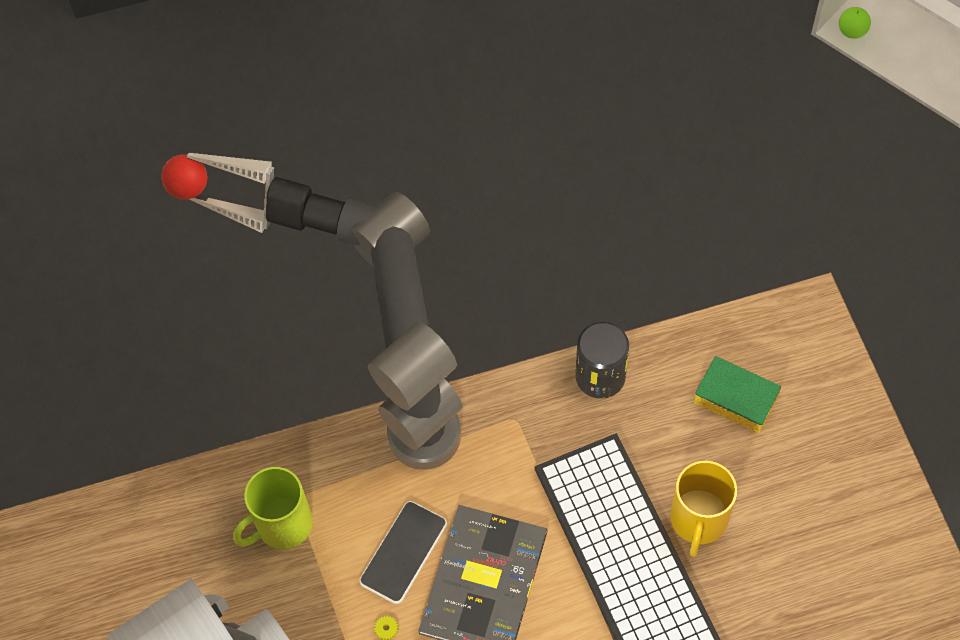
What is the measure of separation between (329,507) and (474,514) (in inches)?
8.22

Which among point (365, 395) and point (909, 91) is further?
point (909, 91)

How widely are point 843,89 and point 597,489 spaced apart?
151.6cm

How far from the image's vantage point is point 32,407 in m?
3.18

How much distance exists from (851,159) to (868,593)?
138.1 cm

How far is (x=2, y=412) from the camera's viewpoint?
3.18 metres

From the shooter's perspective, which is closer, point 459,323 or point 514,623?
point 514,623

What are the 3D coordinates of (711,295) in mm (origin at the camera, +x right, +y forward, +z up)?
(465, 3251, 49)

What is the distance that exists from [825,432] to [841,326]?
0.577 feet

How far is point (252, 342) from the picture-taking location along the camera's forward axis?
323.3 cm

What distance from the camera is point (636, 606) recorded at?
7.270ft

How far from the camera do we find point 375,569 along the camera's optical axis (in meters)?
2.26

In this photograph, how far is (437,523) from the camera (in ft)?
7.50

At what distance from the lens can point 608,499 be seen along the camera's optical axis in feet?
7.50

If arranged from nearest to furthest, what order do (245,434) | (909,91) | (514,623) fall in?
(514,623)
(245,434)
(909,91)

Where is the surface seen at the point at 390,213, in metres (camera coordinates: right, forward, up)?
(-0.128, 2.318, 0.153)

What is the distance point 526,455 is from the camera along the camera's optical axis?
7.668ft
